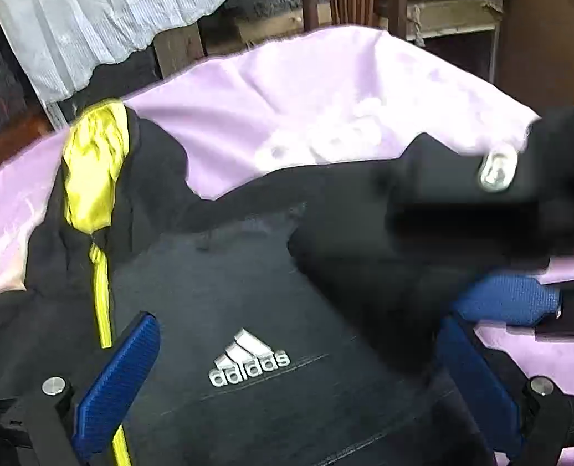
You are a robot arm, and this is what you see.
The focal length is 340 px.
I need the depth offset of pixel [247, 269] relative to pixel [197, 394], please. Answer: 1.8 in.
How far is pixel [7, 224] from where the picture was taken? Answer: 12.8 in.
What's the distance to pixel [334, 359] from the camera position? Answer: 6.0 in.
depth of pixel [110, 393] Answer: 3.0 in.
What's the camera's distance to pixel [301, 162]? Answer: 10.7 in.
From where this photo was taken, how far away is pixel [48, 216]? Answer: 10.3 in.
